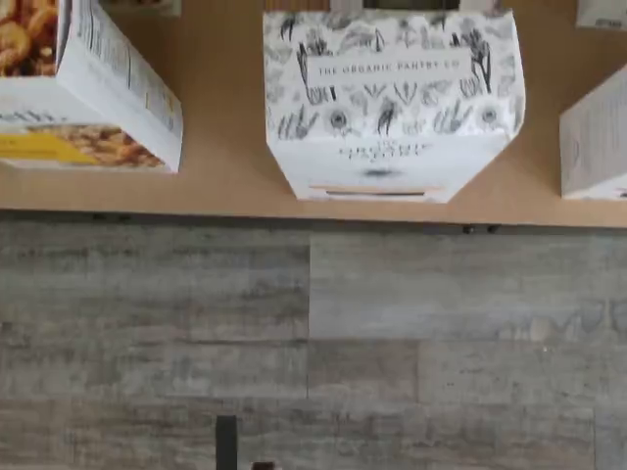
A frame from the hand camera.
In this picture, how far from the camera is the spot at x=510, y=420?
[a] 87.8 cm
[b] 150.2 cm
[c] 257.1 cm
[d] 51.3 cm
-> d
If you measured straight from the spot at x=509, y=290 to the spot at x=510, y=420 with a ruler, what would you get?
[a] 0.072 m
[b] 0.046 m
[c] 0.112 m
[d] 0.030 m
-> c
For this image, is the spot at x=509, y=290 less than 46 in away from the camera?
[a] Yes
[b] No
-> a
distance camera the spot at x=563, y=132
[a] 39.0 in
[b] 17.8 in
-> b
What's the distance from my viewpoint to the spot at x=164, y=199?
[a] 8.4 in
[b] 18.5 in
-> b
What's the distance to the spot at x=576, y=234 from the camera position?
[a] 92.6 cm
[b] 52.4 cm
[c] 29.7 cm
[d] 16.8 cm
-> b
